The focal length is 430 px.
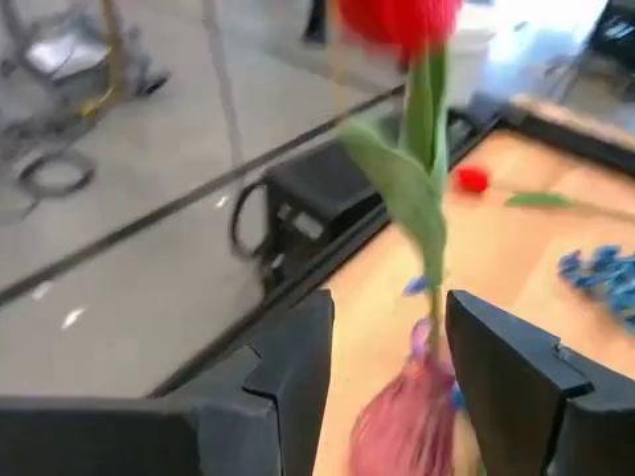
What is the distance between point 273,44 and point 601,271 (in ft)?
11.176

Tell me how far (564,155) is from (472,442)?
523mm

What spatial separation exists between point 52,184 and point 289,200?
4.626 ft

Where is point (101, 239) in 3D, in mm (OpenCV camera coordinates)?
(-825, 8, 1706)

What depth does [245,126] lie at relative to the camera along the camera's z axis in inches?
95.12

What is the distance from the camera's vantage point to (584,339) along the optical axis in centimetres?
38.5

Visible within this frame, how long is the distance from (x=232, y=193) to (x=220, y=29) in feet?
7.209

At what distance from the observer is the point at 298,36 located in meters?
3.573

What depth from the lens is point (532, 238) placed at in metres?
0.493

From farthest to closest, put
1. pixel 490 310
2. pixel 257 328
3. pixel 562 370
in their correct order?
pixel 257 328
pixel 490 310
pixel 562 370

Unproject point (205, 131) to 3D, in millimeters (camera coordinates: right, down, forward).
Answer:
(-592, -568, 2347)

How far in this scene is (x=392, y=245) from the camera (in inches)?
18.47

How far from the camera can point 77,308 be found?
146.6cm

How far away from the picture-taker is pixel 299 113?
8.493 ft

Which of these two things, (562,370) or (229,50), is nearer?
(562,370)

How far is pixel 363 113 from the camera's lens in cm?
263.6

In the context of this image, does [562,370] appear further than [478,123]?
No

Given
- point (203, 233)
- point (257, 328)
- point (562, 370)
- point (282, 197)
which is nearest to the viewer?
point (562, 370)

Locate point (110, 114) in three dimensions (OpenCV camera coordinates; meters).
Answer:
(-1.107, -0.664, 2.393)

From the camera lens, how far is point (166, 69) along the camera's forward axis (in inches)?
112.97

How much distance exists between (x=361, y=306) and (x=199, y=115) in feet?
7.544

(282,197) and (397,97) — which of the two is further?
(397,97)

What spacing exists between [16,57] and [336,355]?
9.497 feet
